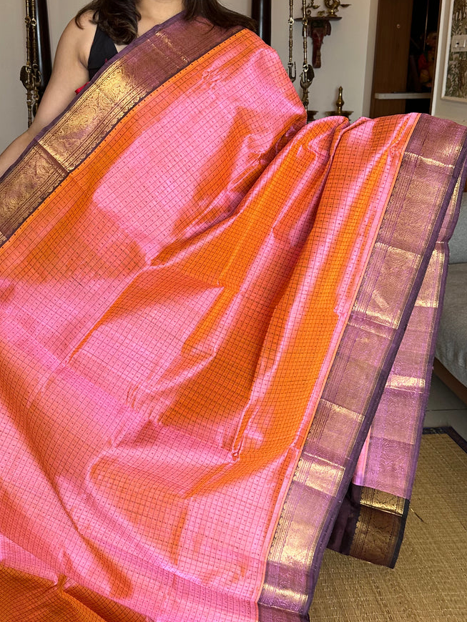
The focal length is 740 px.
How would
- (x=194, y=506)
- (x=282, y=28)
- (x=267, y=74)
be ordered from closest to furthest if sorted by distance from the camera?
(x=194, y=506)
(x=267, y=74)
(x=282, y=28)

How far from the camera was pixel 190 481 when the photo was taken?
1.39 m

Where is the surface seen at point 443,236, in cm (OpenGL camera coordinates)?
(41, 15, -146)

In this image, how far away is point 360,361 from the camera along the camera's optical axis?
1405mm

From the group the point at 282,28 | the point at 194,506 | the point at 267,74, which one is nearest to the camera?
the point at 194,506

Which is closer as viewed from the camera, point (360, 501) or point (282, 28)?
point (360, 501)

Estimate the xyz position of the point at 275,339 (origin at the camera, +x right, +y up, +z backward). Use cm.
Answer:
(8, -5, -141)

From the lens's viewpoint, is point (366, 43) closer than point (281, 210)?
No

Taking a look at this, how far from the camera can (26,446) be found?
57.4 inches

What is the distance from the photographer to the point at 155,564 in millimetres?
1375

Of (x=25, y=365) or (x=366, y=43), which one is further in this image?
(x=366, y=43)

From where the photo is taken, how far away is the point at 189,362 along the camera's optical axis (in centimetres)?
143

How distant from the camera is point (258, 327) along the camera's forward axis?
1446 mm

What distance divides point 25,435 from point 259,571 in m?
0.52

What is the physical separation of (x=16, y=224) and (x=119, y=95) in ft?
1.12

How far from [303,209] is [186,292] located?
29cm

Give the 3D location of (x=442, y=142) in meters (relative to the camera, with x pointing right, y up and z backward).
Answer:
(0.41, 0.33, -1.45)

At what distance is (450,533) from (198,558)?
738 millimetres

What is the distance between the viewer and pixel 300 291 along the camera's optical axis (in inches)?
55.3

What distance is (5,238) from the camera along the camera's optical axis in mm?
1501

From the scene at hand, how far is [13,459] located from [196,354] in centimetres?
42

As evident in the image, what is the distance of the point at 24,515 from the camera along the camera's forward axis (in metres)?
1.45

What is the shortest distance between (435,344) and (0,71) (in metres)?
4.89
